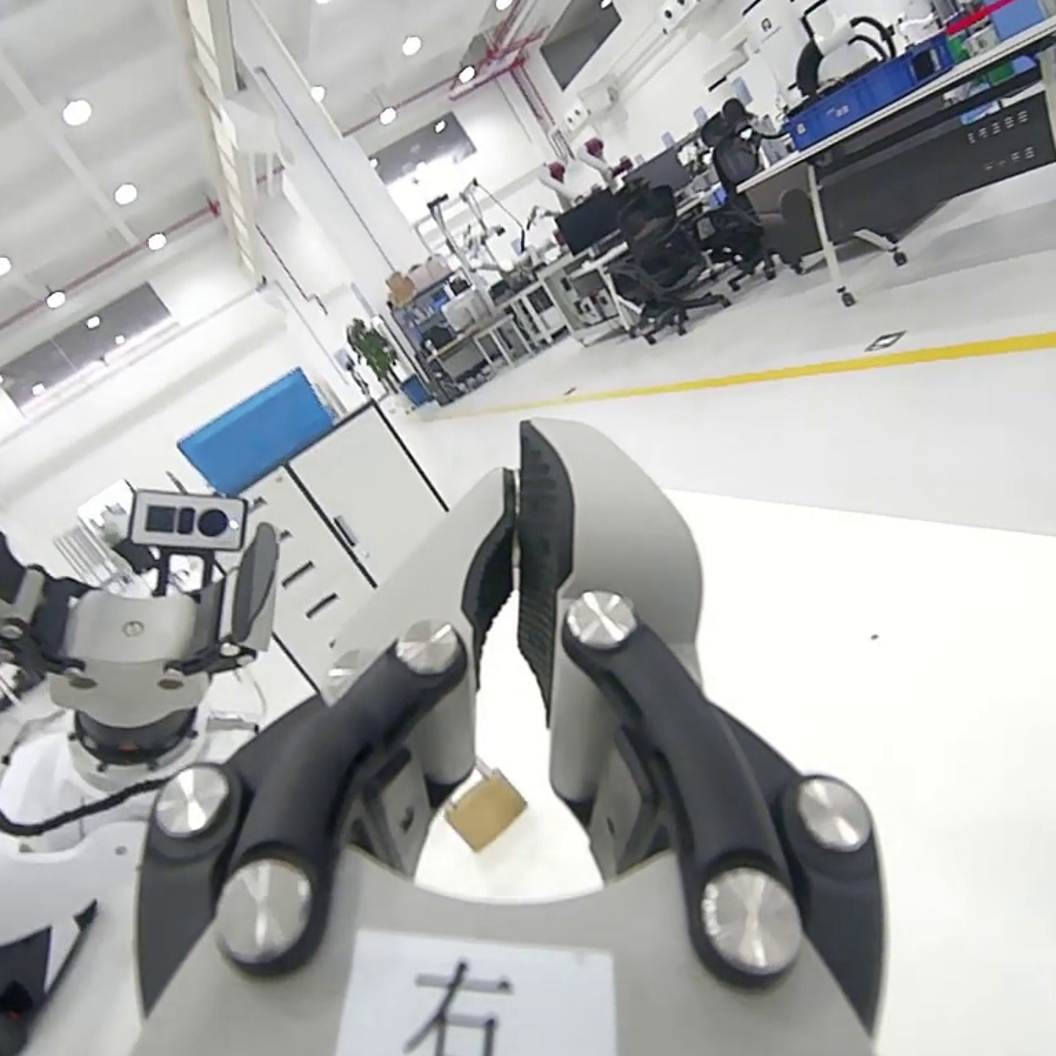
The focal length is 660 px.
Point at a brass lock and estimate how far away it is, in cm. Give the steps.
Position in the image: (484, 808)
Edge pixels: (455, 830), (507, 779)
Size in pixels = √((507 − 455)² + (830 − 779)²) = 73 px
Physical size ≈ 4.7 cm
Distance from the camera = focal length × physical size ÷ size in pixels = 660 × 4.7 ÷ 73 = 42.5 cm
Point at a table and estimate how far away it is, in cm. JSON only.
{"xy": [971, 738], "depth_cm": 30.1}
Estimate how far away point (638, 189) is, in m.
4.801
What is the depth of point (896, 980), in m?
0.235
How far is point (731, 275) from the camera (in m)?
4.859
